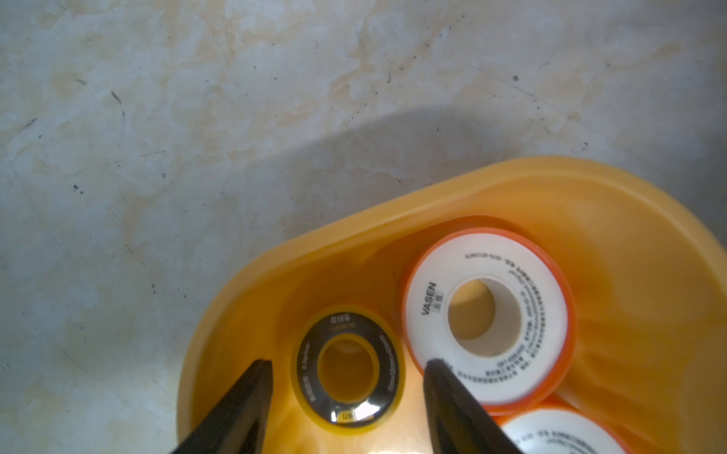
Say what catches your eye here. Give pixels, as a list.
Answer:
- black-yellow ring (345,326)

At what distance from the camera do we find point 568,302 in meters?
0.106

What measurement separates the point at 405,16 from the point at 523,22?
0.229 ft

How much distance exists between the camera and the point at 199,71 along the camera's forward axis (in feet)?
0.544

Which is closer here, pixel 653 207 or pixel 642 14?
pixel 653 207

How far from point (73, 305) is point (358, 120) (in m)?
0.204

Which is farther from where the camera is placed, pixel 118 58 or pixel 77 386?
pixel 118 58

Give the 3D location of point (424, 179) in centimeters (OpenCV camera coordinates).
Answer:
(4.1, -2.5, 14.6)

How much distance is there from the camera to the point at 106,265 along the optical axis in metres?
0.156

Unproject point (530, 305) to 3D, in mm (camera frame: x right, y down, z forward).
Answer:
(75, 31, 108)

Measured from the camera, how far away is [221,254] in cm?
15.1

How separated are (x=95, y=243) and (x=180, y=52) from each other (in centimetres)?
12.7

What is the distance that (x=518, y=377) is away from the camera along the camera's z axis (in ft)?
0.349

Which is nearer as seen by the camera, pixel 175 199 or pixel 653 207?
pixel 653 207

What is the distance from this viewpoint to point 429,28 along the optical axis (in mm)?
155

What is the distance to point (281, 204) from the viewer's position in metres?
0.151

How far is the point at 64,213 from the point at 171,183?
7.5cm

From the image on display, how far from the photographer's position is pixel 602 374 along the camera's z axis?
0.364 ft
